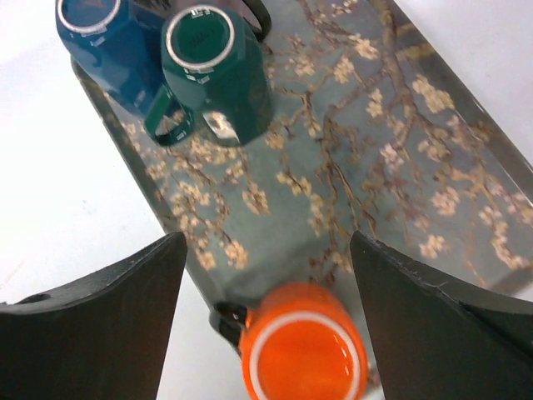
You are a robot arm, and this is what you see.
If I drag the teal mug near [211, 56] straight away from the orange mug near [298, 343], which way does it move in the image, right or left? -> Left
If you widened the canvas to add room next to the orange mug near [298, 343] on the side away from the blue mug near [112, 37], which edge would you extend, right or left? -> Right
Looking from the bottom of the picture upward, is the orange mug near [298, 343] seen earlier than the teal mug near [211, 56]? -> Yes
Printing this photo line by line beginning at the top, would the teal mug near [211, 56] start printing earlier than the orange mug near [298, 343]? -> Yes
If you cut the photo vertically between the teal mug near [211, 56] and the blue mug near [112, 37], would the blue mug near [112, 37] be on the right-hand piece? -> No
